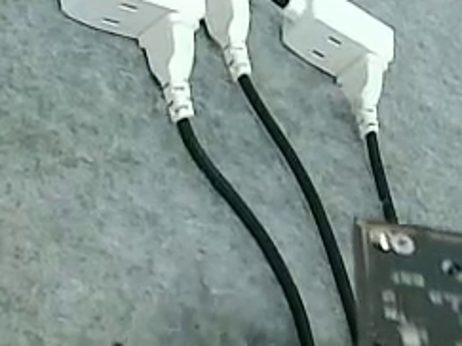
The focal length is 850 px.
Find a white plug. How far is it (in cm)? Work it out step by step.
Pixel: (327, 33)
Edge pixels: (323, 71), (382, 23)
Apparent size = √((382 − 323)² + (71 − 23)²) = 76 px
Physical size ≈ 3.6 cm
Depth = focal length × physical size / apparent size = 850 × 3.6 / 76 = 40.3 cm
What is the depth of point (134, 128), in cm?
30.9
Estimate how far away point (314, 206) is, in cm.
34.2
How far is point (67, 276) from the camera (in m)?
0.252
